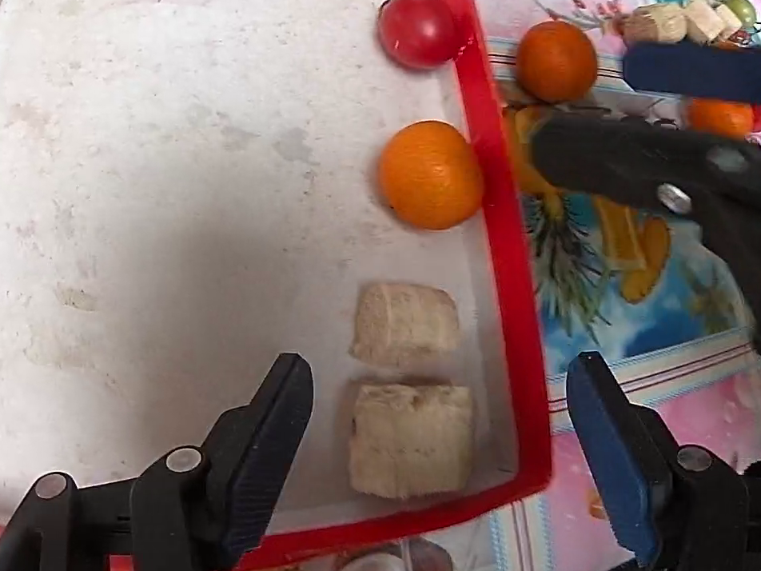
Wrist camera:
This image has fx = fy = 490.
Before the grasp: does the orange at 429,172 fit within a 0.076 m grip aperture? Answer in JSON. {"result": true}
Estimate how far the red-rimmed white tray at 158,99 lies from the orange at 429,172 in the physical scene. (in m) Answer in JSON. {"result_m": 0.097}
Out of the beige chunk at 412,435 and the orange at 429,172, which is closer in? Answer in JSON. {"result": "beige chunk"}
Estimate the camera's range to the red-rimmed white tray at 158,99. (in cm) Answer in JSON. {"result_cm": 14.5}
